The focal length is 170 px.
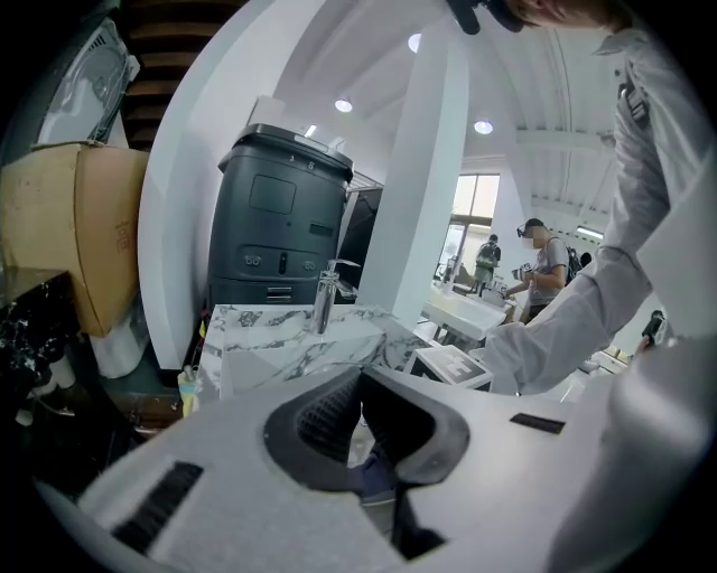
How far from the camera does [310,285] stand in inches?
29.27

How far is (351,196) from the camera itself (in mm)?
1058

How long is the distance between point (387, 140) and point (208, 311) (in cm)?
619.8

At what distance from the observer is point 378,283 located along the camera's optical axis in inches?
26.96

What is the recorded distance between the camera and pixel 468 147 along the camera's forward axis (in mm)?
3789

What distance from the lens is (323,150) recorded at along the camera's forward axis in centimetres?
51.2

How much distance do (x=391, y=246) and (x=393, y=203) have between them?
0.180 meters

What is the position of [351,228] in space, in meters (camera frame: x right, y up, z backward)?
(-0.043, 0.364, -1.031)

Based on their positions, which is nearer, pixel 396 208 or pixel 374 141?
pixel 396 208

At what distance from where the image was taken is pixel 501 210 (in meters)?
3.849

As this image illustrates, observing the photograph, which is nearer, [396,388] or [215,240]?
[396,388]

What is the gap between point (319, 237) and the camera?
69.9 cm

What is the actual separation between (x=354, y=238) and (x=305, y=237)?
0.411 metres

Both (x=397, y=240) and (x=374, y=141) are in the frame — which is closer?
(x=397, y=240)

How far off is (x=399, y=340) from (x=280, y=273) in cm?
50.6

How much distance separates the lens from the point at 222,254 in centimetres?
50.8

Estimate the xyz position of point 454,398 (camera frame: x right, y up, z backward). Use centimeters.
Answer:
(4.2, -5.0, -6.1)

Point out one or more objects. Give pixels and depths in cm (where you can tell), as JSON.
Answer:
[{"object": "dark bin", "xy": [280, 213], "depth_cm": 56.3}, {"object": "cardboard box", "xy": [73, 235]}]
